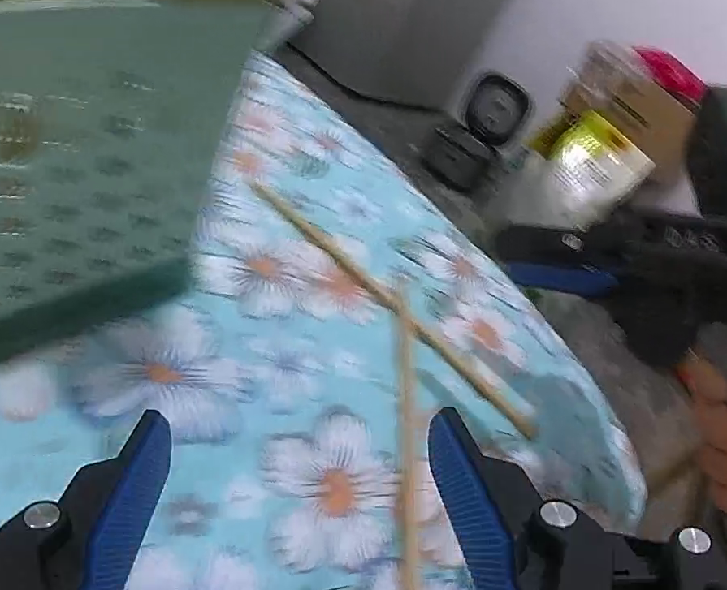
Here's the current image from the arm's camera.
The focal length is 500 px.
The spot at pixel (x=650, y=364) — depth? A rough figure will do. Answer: Looks like 1.52m.
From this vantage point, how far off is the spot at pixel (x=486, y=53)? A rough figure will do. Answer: The camera is 2.13m from the spot at pixel (x=486, y=53).
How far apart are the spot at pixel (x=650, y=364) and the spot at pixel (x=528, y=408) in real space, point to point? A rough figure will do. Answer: The distance is about 1.55m.
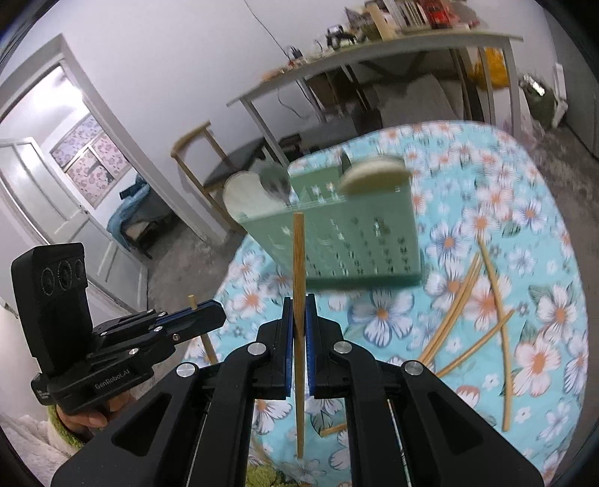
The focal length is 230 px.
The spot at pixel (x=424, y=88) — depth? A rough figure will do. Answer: Looks like 0.85m.
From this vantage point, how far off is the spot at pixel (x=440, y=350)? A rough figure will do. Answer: The camera is 0.18m from the spot at pixel (x=440, y=350).
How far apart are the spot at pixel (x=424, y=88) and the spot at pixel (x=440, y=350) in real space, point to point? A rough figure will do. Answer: The distance is about 1.26m.
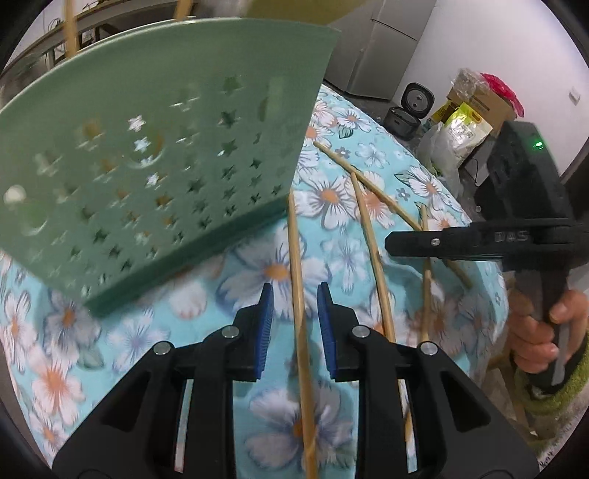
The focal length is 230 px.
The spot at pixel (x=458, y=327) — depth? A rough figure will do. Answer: Looks like 0.15m.
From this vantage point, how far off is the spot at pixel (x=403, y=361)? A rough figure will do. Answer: The camera is 0.06m from the spot at pixel (x=403, y=361).
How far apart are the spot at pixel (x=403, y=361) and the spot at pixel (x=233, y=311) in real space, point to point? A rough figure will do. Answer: The distance is about 0.10m.
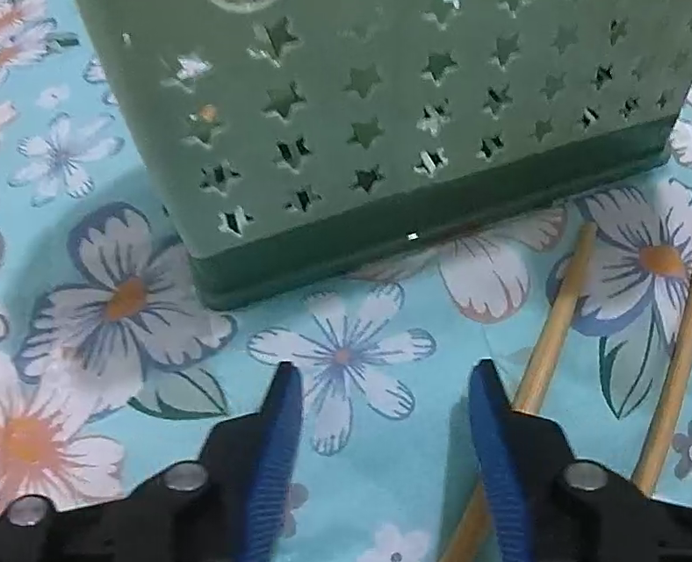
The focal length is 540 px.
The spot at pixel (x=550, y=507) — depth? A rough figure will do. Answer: Looks like 0.07m.
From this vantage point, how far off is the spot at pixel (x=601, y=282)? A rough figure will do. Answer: The camera is 0.15m from the spot at pixel (x=601, y=282).
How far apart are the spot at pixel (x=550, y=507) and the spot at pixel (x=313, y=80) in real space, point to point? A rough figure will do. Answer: The distance is about 0.09m.
